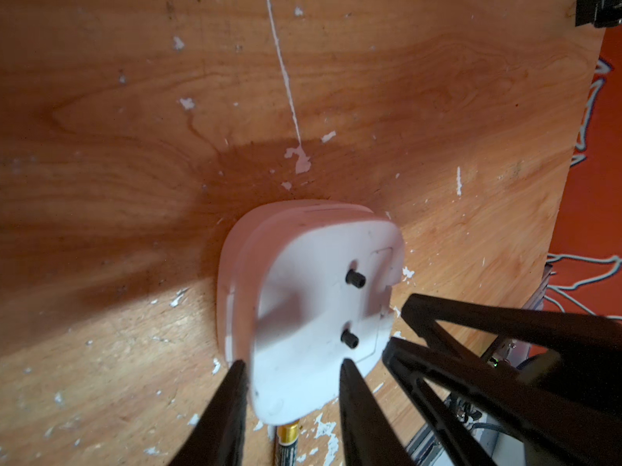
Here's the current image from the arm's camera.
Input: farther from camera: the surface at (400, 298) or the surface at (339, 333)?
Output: the surface at (400, 298)
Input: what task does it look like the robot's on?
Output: probably working on the white device, exact task unclear
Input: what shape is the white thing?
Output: rounded square
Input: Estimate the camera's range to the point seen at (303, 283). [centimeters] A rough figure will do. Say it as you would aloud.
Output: ten centimetres
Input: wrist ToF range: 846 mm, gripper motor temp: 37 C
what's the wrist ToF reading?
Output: 846 mm
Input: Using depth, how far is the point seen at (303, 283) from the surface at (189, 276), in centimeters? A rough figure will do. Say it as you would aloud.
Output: five centimetres
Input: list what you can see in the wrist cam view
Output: white device, wooden surface, black gripper fingers, battery-like cylinder, cables
